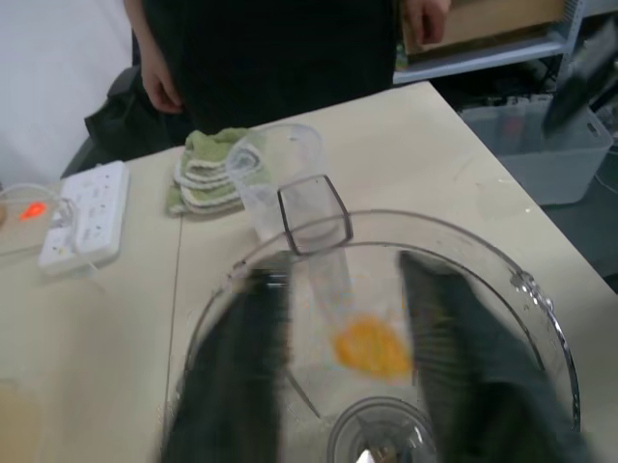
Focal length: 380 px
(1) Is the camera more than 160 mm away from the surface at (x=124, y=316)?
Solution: yes
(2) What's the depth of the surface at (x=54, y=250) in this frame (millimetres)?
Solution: 442
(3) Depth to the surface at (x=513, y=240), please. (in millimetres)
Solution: 363
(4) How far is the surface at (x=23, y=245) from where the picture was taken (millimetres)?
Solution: 502
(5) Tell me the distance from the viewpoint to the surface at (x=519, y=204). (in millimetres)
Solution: 394
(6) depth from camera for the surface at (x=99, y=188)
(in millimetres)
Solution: 519
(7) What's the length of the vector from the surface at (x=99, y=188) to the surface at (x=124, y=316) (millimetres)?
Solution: 218
